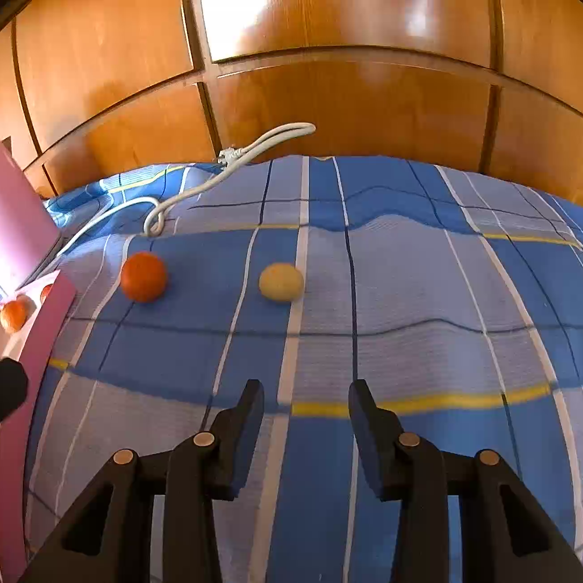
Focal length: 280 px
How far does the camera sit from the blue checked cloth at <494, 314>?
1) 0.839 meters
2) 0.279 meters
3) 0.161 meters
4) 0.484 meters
3
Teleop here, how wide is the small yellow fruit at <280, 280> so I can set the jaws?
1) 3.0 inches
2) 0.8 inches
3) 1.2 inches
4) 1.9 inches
3
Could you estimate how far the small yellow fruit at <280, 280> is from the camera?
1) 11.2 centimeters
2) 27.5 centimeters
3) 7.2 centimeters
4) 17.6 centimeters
4
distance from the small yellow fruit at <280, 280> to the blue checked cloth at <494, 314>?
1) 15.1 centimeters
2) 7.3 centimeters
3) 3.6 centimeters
1
